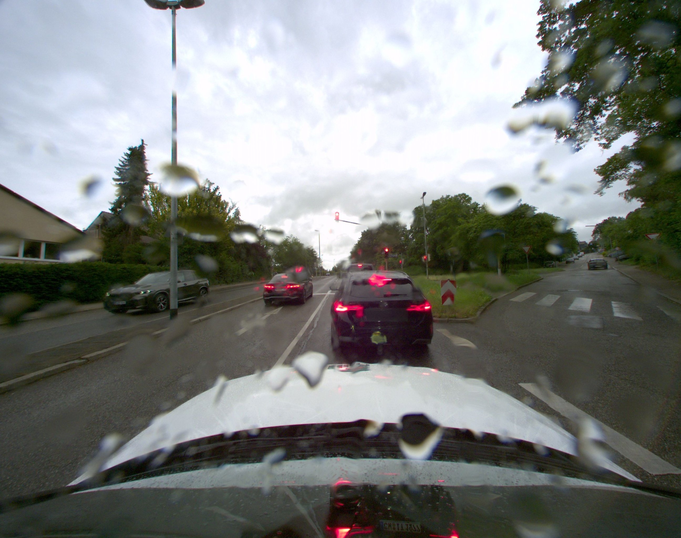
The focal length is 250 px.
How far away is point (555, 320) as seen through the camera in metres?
6.76

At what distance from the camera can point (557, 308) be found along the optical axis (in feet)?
27.5

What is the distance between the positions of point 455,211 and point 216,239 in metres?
35.2

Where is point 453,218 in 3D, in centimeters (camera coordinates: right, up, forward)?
(1917, 850, 4498)

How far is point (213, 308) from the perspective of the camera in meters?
10.00

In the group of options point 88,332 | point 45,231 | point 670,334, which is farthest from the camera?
point 45,231

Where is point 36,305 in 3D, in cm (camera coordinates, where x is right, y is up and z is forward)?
(-1424, -175, 1175)

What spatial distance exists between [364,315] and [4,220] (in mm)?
27183

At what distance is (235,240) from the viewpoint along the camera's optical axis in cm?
2922

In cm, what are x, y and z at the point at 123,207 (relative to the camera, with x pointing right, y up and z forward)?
(-2082, 551, 2393)

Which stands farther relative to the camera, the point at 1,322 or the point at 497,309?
the point at 1,322

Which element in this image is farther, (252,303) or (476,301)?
(252,303)

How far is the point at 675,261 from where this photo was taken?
1382 centimetres

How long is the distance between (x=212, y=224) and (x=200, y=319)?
21.0 meters

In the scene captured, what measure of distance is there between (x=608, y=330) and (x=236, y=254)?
37939 mm

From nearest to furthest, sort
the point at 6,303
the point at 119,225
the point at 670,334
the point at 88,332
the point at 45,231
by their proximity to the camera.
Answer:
the point at 670,334
the point at 88,332
the point at 6,303
the point at 45,231
the point at 119,225

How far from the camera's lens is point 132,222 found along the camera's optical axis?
24934 mm

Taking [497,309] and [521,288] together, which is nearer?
[497,309]

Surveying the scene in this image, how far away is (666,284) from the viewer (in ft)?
42.5

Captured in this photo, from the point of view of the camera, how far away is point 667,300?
9.00 m

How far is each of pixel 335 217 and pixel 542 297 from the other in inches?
527

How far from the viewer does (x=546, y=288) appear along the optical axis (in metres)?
14.4

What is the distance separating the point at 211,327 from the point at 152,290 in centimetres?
552
